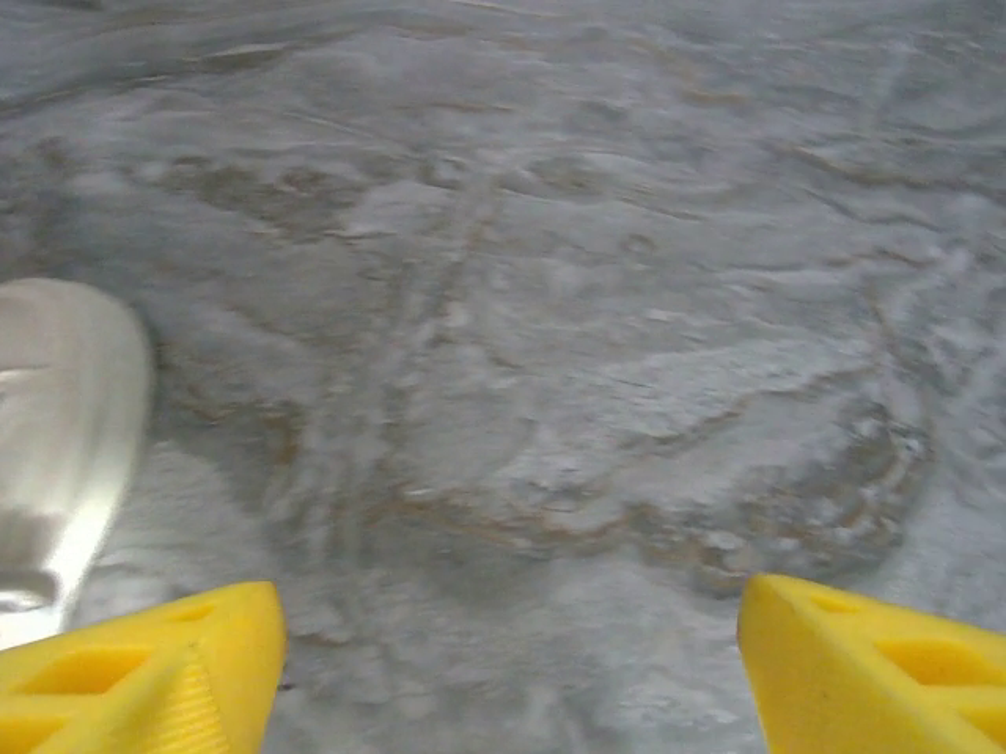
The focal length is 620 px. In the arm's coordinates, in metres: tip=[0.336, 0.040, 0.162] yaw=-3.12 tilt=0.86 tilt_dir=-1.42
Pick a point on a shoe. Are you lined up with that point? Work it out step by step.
Shoe: pixel (63, 424)
Spot straight below the gripper: (569, 628)
Gap right in the image ≈ -0.189 m
Gap up in the image ≈ 0.076 m
Image right, in the arm's axes = (cos(yaw), sin(yaw)) = (cos(-3.12), sin(-3.12)) = (-1.000, -0.022)
Image up, in the arm's axes = (-sin(yaw), cos(yaw)) = (0.022, -1.000)
Move = gap right × image right + gap up × image up = -0.189 × (-1.000, -0.022) + 0.076 × (0.022, -1.000) = (0.191, -0.072) m
Target = tip + move = (0.336, 0.040) + (0.191, -0.072) = (0.527, -0.032) m
Distance to move = √(0.191² + (-0.072)²) = 0.204 m
Lined up (within 0.02 m)? 0.204 ≥ 0.02, so no
